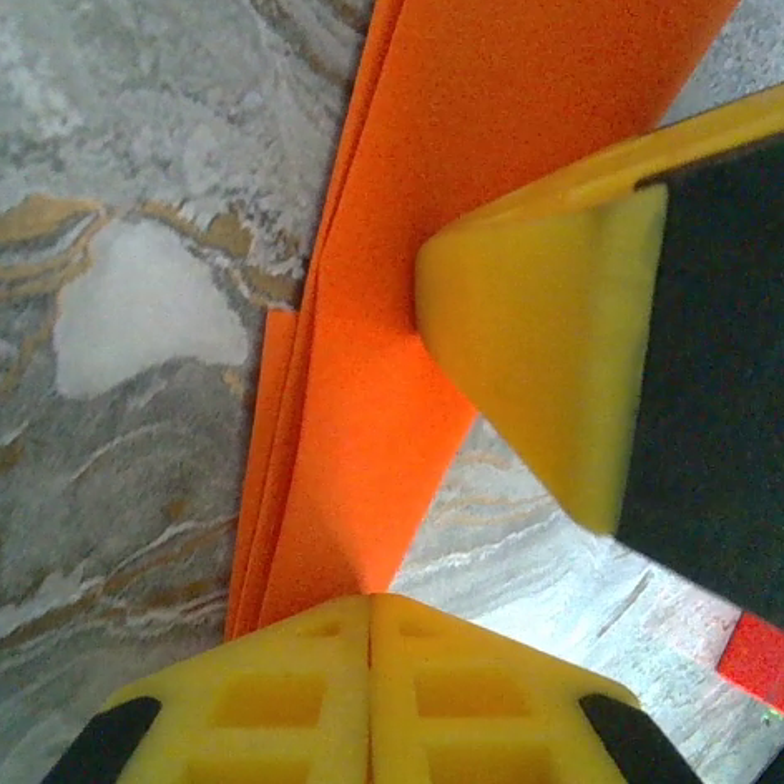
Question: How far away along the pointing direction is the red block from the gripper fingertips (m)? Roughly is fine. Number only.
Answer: 0.09

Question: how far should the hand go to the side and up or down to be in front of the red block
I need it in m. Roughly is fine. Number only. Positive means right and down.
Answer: 0.14, 0.11

